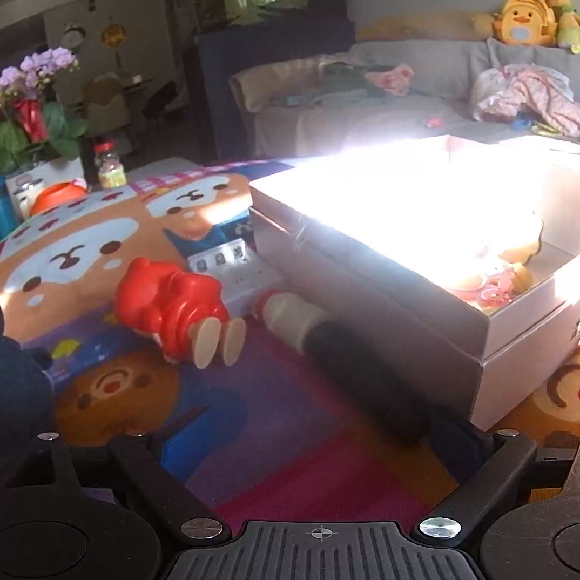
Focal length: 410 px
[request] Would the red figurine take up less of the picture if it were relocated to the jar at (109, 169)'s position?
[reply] yes
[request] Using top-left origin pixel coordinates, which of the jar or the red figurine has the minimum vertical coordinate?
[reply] the jar
